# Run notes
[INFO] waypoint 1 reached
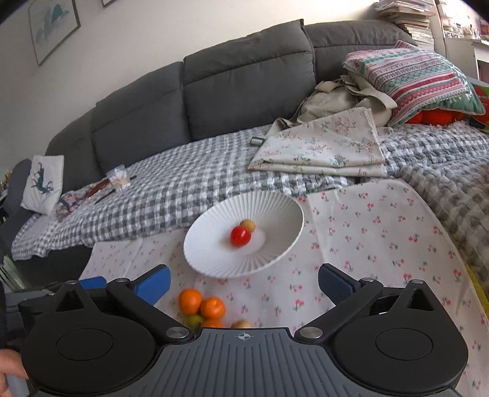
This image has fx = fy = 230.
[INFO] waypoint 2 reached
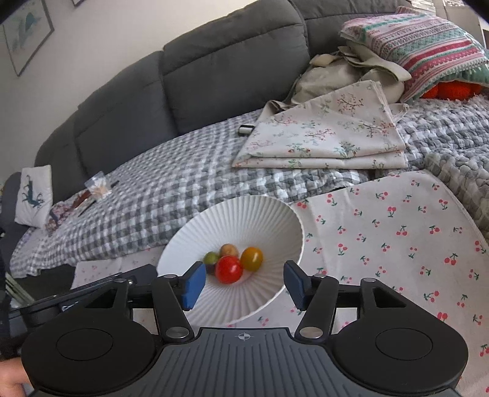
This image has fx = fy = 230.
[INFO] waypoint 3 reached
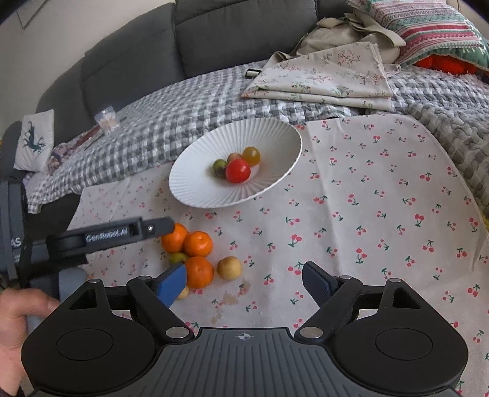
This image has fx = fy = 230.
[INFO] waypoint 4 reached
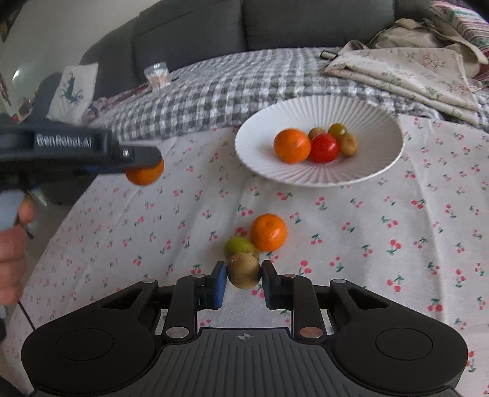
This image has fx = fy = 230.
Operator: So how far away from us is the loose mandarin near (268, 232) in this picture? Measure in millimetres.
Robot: 199 millimetres.
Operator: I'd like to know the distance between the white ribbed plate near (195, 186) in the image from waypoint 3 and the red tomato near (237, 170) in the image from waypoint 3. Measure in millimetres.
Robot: 71 millimetres.
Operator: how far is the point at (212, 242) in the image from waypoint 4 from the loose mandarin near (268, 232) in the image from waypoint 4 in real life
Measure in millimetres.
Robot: 67 millimetres.
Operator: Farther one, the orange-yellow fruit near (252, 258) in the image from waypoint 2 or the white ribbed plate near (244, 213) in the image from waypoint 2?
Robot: The white ribbed plate.
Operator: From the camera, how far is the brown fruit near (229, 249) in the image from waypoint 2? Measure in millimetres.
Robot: 315 millimetres.
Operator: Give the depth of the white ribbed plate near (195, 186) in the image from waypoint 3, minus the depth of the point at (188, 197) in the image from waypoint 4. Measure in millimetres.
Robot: 50 millimetres.
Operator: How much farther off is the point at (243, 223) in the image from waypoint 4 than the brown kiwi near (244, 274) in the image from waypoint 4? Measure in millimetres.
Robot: 118 millimetres.
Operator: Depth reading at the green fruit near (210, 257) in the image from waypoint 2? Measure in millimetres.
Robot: 313 millimetres.
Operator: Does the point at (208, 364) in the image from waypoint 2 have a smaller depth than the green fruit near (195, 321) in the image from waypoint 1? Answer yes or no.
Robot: Yes.
